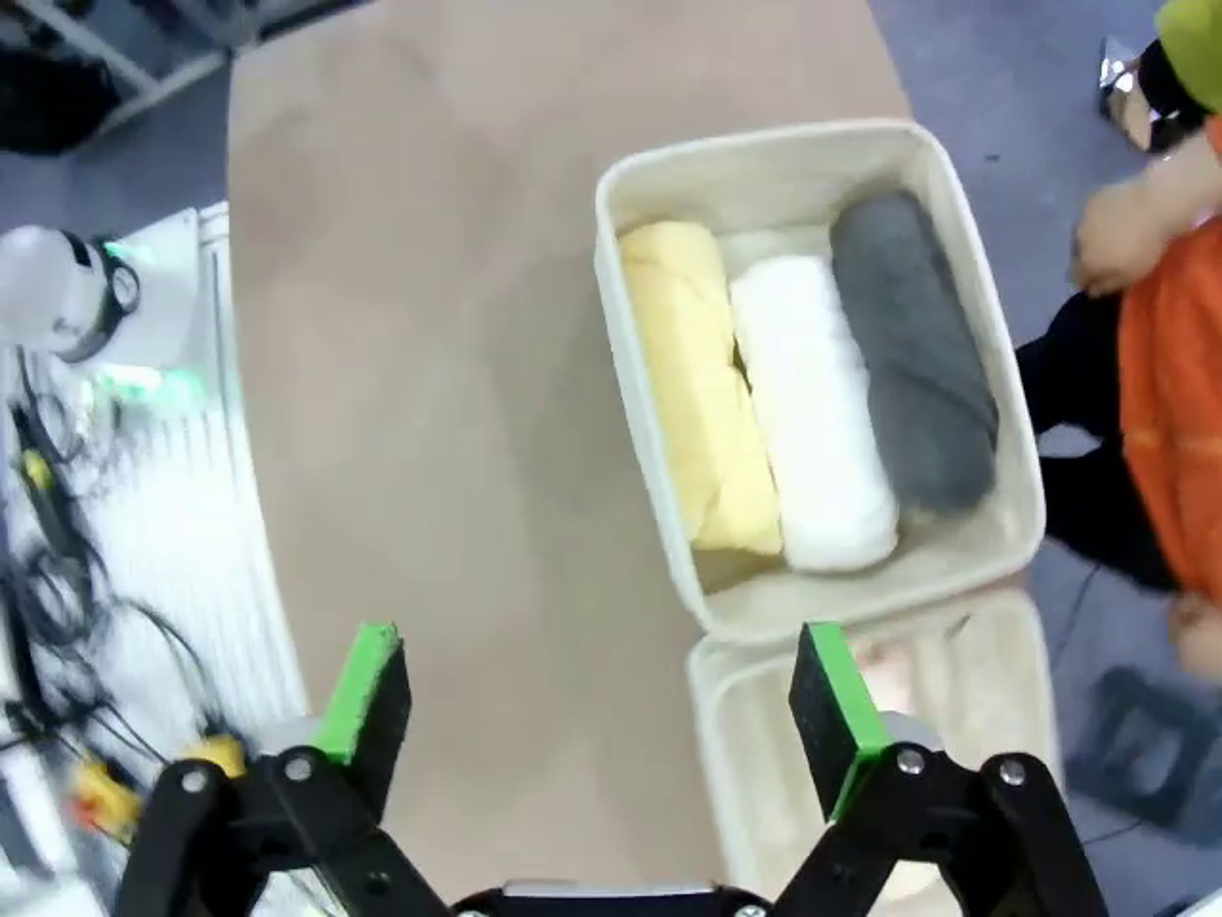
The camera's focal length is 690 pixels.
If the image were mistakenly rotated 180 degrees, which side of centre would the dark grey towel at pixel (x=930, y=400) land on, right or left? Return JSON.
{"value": "left"}
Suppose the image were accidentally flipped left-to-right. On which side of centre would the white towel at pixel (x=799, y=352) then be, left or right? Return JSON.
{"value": "left"}
